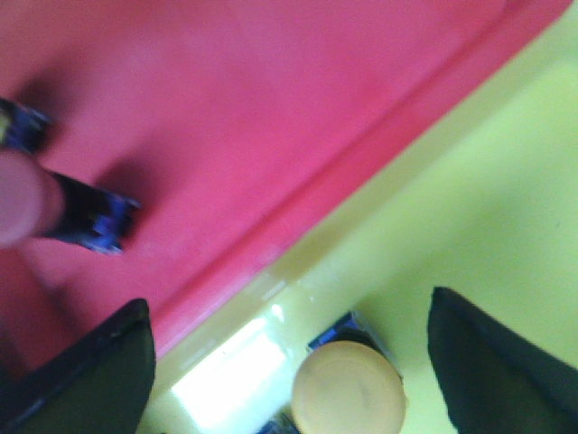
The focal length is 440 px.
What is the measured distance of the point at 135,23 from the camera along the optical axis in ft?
0.878

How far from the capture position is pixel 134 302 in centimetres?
11.0

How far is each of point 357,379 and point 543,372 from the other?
0.085m

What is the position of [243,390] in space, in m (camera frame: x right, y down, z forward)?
(-0.022, 0.094, 0.230)

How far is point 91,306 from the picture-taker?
24.7 cm

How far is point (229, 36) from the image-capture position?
0.256 metres

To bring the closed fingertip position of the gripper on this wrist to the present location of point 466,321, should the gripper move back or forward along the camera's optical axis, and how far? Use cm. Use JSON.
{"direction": "back", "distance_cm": 2.2}

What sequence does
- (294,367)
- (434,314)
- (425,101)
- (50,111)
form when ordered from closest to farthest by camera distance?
(434,314) < (425,101) < (294,367) < (50,111)

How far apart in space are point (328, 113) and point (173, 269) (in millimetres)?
119

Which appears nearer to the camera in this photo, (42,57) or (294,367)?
(294,367)

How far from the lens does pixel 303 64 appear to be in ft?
0.811

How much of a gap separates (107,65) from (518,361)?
0.264 m

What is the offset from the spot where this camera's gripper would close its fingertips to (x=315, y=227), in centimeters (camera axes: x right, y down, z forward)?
(1.1, -2.2, 8.9)

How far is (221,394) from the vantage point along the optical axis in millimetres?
232

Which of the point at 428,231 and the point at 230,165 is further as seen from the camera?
the point at 230,165

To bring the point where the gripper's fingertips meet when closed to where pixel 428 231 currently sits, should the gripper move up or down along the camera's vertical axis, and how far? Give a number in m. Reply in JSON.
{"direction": "up", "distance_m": 0.020}

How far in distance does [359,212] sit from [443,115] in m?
0.059

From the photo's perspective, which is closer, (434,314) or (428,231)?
(434,314)

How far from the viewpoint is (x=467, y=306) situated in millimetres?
102

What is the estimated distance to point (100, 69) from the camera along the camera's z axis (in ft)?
0.879

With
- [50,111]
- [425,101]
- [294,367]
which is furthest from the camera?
[50,111]

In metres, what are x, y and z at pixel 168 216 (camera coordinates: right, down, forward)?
(-0.065, 0.006, 0.247)

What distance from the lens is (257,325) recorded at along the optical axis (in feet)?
0.762

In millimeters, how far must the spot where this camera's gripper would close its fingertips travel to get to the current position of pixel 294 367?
121

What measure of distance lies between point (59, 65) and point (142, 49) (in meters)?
0.053

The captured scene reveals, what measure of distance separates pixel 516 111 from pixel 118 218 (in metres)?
0.208

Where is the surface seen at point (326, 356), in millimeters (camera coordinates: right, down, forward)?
(14, 52, 156)
